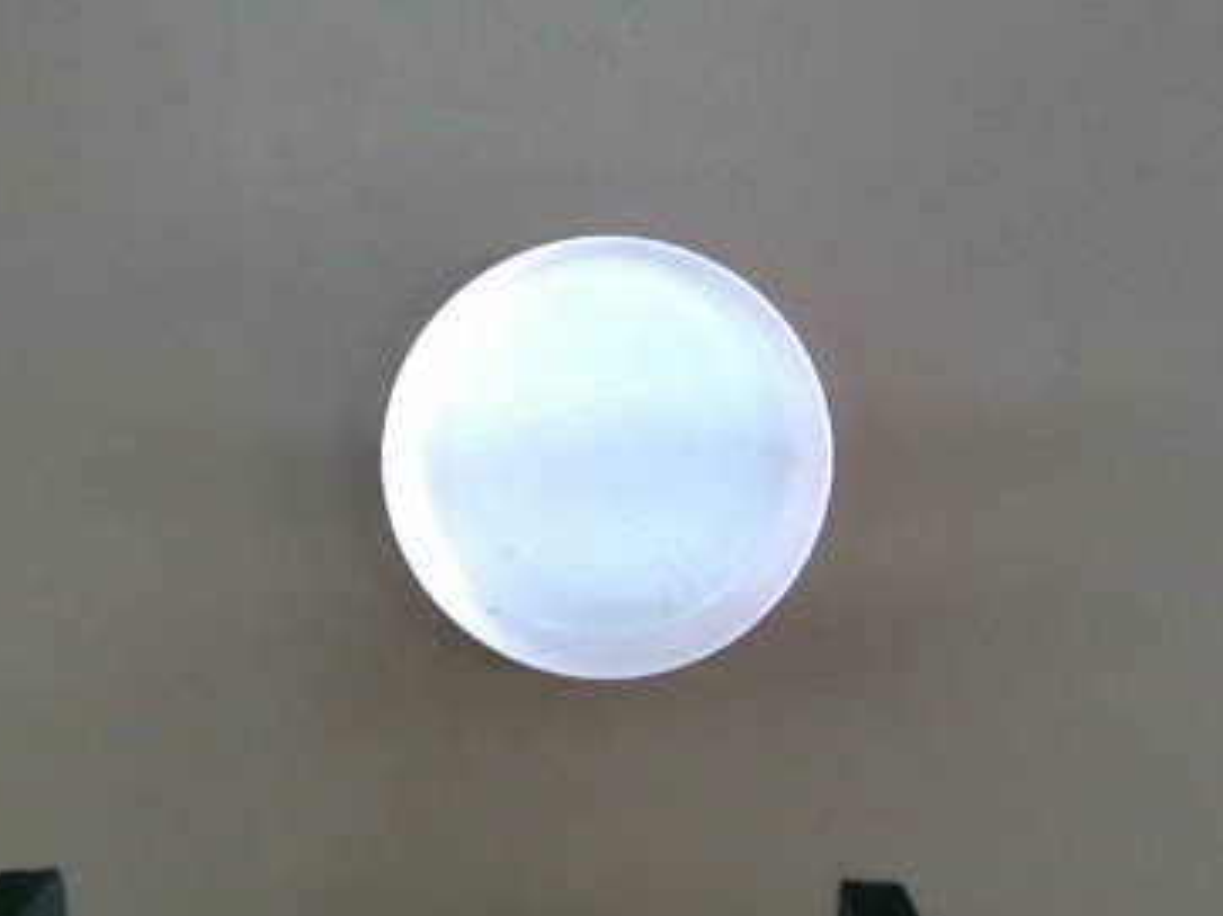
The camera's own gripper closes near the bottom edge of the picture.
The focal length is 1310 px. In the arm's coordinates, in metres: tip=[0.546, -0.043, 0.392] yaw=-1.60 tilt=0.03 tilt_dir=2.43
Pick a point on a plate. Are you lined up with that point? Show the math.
Plate: pixel (603, 427)
Spot straight below the gripper: (529, 451)
Offset right in the image ~ 0.031 m
Offset up in the image ~ 0.010 m
Image right, in the arm's axes = (cos(yaw), sin(yaw)) = (cos(-1.60), sin(-1.60)) = (-0.029, -1.000)
Image up, in the arm's axes = (-sin(yaw), cos(yaw)) = (1.000, -0.029)
Move = offset right * image right + offset up * image up = 0.031 * (-0.029, -1.000) + 0.010 * (1.000, -0.029) = (0.009, -0.031) m
Goal = tip + move = (0.546, -0.043) + (0.009, -0.031) = (0.555, -0.074) m
Length of the move = sqrt(0.009**2 + (-0.031)**2) = 0.032 m
Lined up (within 0.02 m)? 0.032 >= 0.02, so no
